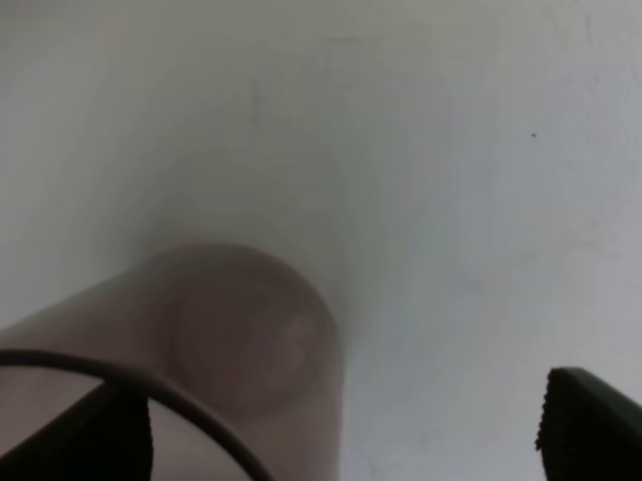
- What depth would a depth sensor at the camera report for the cup at (251, 346)? Use a full sentence.
- The cup at (251, 346) is at a depth of 16.5 centimeters.
- distance from camera to the point at (262, 357)? Use a full sentence.
- The distance between the lens and the point at (262, 357) is 16.5 centimeters.
- Taking 30 centimeters as the threshold, is the point at (600, 259) beyond it from the camera? Reply YES or NO.
- NO
- What depth does the camera see the point at (258, 340) at? Use a full sentence.
- From the viewpoint of this photo, the point at (258, 340) is 16.4 centimeters away.
- I'd like the distance from the camera to the point at (606, 372). Use a full sentence.
- Measured from the camera, the point at (606, 372) is 15.5 centimeters away.
- what is distance of the point at (387, 146) to the camera
Use a full sentence.
- Measured from the camera, the point at (387, 146) is 14.9 centimeters away.
